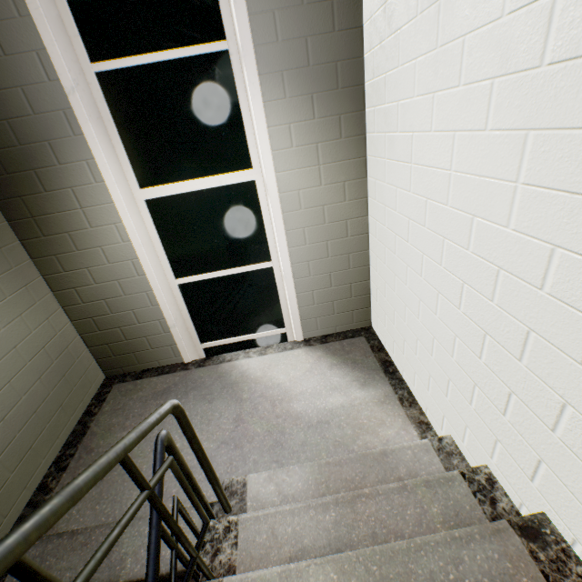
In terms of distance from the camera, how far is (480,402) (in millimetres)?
1492

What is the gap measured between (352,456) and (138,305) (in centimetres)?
232

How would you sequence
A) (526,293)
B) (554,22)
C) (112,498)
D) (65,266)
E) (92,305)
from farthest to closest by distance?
(92,305) > (65,266) > (112,498) > (526,293) > (554,22)

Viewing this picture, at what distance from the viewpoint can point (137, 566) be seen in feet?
5.52

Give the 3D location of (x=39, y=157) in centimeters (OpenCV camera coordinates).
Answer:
(-190, -100, 219)

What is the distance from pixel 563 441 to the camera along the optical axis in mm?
1041

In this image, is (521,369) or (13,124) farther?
(13,124)

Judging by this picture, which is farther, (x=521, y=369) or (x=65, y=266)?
(x=65, y=266)

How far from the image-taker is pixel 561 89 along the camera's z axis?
0.83 meters

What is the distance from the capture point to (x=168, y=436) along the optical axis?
135 centimetres

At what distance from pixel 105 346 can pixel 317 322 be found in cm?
225

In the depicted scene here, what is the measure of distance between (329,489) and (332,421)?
610mm

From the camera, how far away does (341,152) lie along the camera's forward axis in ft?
7.86

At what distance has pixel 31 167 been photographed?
2219 millimetres

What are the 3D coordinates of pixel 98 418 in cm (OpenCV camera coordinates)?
(-179, 119, 270)

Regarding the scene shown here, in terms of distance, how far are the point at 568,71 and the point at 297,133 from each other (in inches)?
70.0

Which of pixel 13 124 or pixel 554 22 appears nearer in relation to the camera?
pixel 554 22

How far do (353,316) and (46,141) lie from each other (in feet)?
9.92

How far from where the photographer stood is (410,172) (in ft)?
5.78

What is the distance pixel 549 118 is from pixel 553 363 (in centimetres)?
80

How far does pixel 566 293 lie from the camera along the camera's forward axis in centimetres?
92

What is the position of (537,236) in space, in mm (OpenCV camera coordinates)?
(839, -184, 989)

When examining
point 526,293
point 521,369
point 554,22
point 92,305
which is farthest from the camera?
point 92,305
